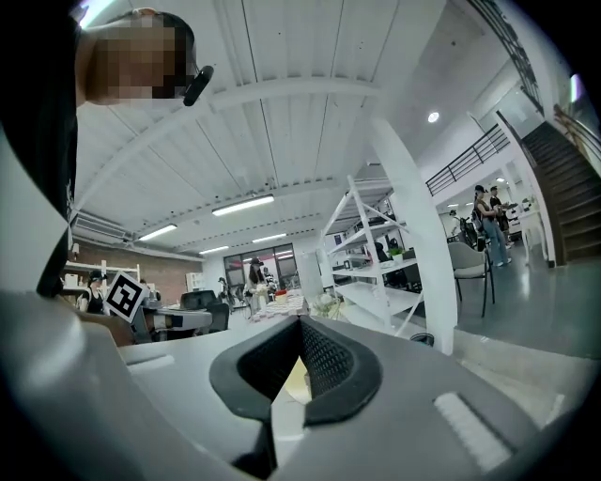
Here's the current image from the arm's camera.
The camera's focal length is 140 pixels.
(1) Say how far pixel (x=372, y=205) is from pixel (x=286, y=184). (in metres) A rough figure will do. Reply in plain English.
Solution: The distance is about 1.7 meters.
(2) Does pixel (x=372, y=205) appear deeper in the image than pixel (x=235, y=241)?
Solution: no
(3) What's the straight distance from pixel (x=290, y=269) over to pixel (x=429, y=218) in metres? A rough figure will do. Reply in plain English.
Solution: Estimated: 4.4 meters.
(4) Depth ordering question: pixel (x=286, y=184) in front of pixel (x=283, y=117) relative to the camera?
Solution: no
